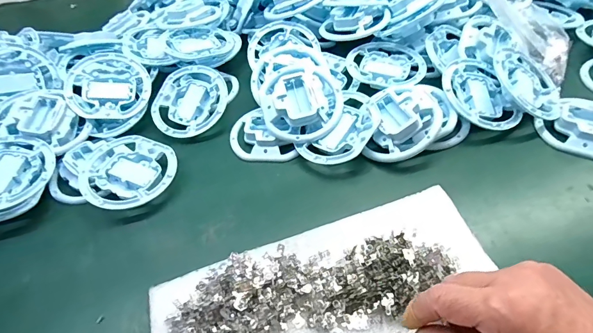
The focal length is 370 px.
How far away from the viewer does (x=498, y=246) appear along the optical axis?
0.347 meters

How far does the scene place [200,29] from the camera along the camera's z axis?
0.594 m

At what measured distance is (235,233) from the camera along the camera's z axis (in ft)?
1.251

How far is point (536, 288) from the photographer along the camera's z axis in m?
0.216

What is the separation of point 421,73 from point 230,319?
389mm

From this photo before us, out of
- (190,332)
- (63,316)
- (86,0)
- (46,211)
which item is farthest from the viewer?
(86,0)

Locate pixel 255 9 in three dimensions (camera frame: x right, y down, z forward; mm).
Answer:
(-70, -272, 634)

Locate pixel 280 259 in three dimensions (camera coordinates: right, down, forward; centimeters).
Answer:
(-1.5, 8.6, 33.9)

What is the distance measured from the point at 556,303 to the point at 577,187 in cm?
23.7

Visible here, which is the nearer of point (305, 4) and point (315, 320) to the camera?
point (315, 320)

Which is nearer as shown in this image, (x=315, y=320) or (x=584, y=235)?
(x=315, y=320)

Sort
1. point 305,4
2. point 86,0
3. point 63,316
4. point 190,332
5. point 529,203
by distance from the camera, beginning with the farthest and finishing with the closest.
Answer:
1. point 86,0
2. point 305,4
3. point 529,203
4. point 63,316
5. point 190,332

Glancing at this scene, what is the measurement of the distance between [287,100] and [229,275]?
0.703 feet

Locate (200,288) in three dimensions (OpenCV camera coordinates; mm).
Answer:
(-85, 108, 323)

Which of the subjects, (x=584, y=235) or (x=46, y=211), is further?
(x=46, y=211)

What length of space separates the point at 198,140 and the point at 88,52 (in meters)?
0.262

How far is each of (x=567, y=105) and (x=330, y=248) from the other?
35.3 cm

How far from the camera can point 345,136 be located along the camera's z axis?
435 mm

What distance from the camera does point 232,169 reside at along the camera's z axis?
1.466 feet

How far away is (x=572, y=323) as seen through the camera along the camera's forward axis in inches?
8.10

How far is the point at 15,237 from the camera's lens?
413 mm

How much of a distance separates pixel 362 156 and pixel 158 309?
0.272m

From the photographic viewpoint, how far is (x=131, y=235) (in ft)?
1.294
